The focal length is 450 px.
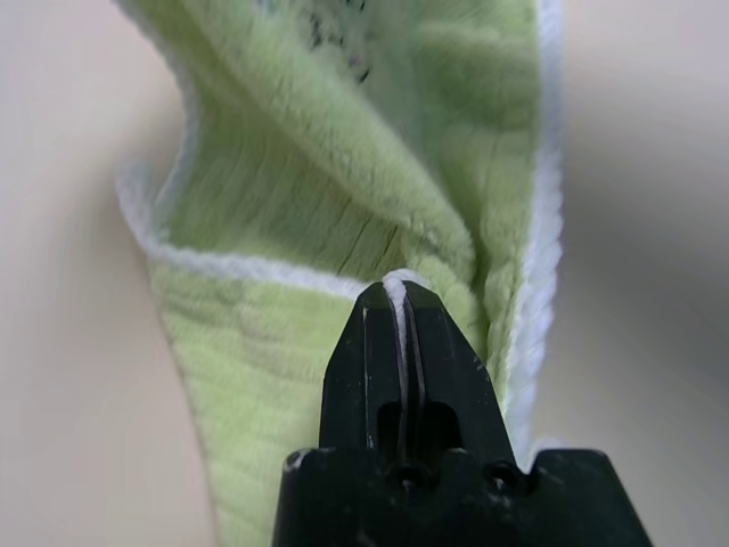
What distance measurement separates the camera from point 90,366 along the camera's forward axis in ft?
0.78

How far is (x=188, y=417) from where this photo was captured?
0.21 metres

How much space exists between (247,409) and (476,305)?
97 mm

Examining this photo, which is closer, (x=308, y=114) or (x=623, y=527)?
(x=623, y=527)

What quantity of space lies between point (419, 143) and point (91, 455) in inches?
8.47

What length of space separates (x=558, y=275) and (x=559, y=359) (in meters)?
0.03

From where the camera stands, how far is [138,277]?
0.24 meters

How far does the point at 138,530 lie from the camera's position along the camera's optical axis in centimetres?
20.4

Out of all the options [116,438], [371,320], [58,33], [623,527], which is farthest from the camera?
[58,33]

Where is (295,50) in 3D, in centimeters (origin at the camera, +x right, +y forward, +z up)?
(-2.1, 14.2, 7.2)

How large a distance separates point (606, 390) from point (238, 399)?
0.452 ft

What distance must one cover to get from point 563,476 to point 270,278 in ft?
0.44

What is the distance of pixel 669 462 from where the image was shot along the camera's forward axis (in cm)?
14.9

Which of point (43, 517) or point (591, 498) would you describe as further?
point (43, 517)

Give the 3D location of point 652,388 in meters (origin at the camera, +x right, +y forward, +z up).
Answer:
(0.101, 0.155, -0.039)

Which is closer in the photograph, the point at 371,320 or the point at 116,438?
the point at 371,320

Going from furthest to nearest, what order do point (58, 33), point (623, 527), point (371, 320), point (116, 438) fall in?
1. point (58, 33)
2. point (116, 438)
3. point (371, 320)
4. point (623, 527)

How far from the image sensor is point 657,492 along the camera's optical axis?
0.15m

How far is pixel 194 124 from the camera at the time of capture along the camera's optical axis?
7.84 inches

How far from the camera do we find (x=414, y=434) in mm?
90

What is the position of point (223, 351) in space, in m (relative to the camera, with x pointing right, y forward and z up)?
(-0.056, 0.186, -0.031)

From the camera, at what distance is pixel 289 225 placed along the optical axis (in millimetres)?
183

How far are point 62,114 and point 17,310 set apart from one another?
0.428 feet
